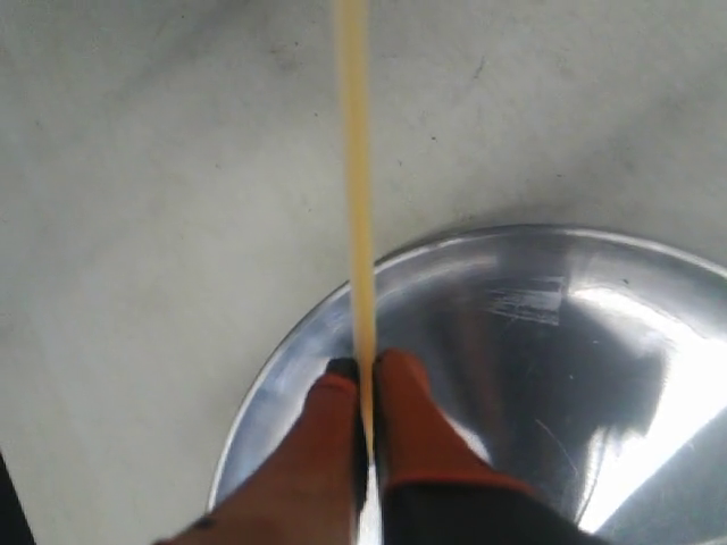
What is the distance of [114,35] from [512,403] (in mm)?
241

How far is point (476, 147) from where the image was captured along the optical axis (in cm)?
21.0

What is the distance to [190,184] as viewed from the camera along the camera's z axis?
246mm

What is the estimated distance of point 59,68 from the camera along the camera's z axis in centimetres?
27.6

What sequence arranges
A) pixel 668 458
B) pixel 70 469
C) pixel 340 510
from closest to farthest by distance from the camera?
pixel 340 510, pixel 668 458, pixel 70 469

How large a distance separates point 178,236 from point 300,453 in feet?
0.60

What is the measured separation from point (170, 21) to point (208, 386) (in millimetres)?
165

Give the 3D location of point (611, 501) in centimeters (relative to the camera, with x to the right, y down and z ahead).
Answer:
(8.1, 8.1, 18.2)

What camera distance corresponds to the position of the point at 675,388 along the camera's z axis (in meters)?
0.18

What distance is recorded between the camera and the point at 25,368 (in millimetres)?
264

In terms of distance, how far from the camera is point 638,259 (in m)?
0.18

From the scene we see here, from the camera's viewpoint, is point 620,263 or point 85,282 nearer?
point 620,263

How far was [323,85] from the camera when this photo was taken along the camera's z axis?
23.2 centimetres

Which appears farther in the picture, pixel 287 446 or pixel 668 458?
pixel 668 458

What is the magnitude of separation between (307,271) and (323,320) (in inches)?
0.88

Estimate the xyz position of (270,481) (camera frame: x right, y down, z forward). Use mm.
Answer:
(-12, 30, 73)

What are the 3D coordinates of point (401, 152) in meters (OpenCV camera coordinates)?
(0.016, -0.038, 0.218)

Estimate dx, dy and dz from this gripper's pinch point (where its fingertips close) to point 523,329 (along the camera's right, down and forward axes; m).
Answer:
(0.055, -0.006, 0.077)

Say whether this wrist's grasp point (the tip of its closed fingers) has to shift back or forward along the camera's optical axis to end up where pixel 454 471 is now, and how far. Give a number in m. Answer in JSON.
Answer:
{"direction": "back", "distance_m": 0.046}

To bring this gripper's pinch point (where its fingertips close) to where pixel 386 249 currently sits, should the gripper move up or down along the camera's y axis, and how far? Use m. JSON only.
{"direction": "up", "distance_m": 0.034}

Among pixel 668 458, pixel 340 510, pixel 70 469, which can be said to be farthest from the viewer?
pixel 70 469

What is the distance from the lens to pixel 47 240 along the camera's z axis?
0.27 m

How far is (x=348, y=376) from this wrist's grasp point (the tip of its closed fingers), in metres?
0.02

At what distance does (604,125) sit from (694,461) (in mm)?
114

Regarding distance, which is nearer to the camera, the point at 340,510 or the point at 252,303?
the point at 340,510

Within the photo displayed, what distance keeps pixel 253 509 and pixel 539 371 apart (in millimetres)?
148

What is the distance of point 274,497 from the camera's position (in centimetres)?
6.9
